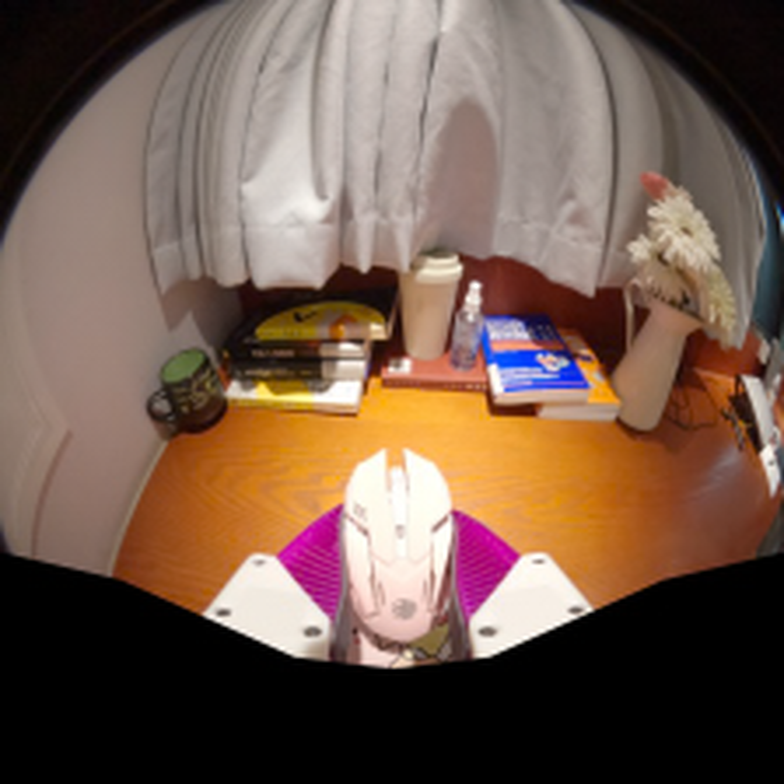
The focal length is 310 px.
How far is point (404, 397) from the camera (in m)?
0.449
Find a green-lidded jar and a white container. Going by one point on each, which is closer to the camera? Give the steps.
Green-lidded jar: at (187, 386), depth ~ 34.2 cm
White container: at (432, 306), depth ~ 40.6 cm
Depths: 34.2 < 40.6
Closer to the camera: green-lidded jar
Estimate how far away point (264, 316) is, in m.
0.487
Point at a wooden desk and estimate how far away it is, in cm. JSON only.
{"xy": [526, 474], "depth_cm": 34.1}
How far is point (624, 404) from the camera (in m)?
0.381
